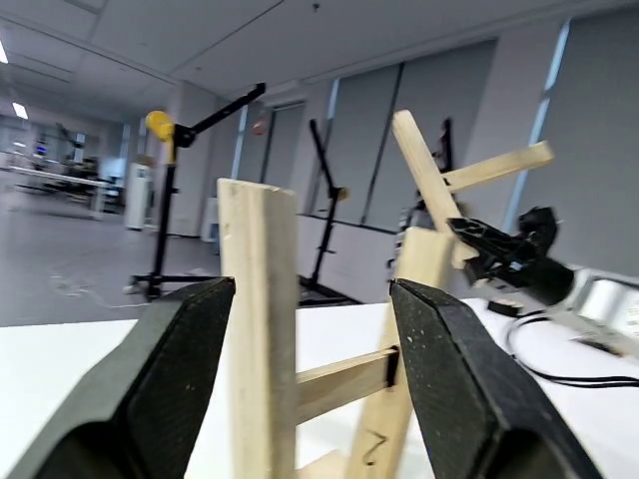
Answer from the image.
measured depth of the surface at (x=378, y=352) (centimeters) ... 22
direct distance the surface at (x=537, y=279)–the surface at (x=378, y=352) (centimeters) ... 21
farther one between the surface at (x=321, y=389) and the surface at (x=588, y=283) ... surface at (x=588, y=283)
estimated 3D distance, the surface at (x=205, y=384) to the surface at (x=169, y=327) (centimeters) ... 2
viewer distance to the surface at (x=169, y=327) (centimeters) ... 6
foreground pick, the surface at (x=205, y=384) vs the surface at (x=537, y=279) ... surface at (x=205, y=384)
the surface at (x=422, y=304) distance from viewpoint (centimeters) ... 8
